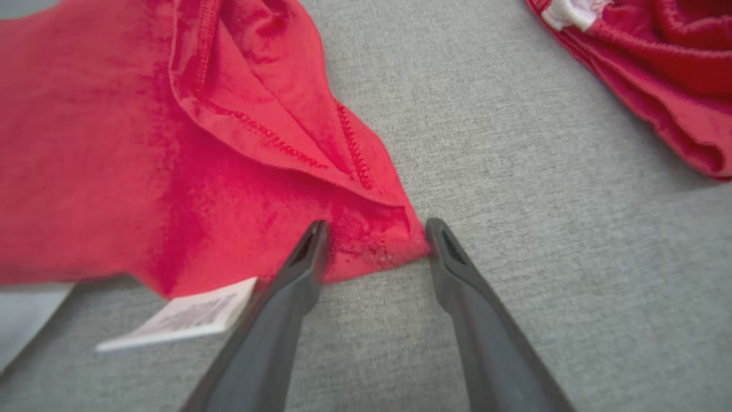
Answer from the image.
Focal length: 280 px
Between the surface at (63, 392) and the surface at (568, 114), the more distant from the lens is the surface at (568, 114).
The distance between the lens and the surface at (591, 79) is 0.128 meters.
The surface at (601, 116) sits 0.118 meters from the camera.
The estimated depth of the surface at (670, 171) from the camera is 0.105 meters.
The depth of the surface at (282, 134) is 0.112 meters.
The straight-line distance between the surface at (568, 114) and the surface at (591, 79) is 0.027 meters.
